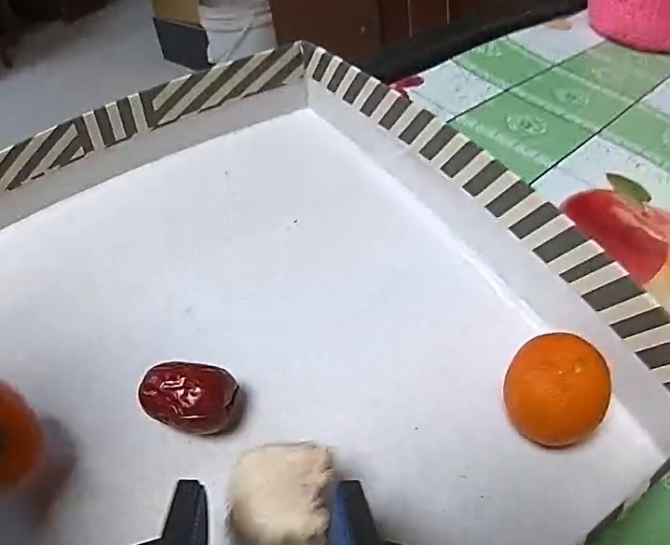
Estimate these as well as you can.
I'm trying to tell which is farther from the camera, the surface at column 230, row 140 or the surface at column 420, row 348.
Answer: The farther one is the surface at column 230, row 140.
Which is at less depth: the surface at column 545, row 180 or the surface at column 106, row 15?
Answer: The surface at column 545, row 180.
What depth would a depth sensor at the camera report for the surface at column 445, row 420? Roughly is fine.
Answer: Roughly 16 cm.
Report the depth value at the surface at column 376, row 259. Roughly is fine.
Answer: Approximately 20 cm.
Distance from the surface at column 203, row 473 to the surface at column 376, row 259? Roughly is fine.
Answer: Just about 10 cm.
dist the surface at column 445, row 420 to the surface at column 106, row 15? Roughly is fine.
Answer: Looks like 358 cm.
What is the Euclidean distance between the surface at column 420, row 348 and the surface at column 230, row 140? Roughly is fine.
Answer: approx 14 cm
